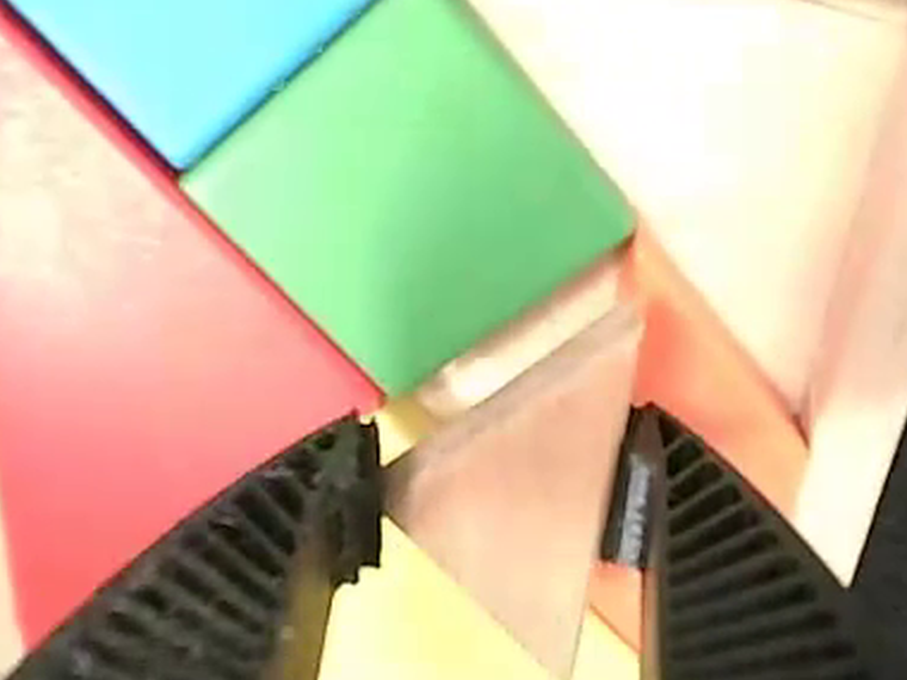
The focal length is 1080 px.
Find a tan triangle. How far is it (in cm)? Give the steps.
Pixel: (504, 487)
Endpoints: (412, 453), (608, 493)
Span in the image = sqrt((608 - 412)**2 + (493 - 453)**2) = 200 px
Physical span ~ 2.2 cm
Depth = focal length * physical span / span in the image = 1080 * 2.2 / 200 = 11.9 cm
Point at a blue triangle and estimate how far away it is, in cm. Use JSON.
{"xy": [184, 22], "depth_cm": 11.8}
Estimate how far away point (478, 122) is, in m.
0.120
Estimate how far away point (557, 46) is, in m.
0.120
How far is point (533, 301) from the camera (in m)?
0.131
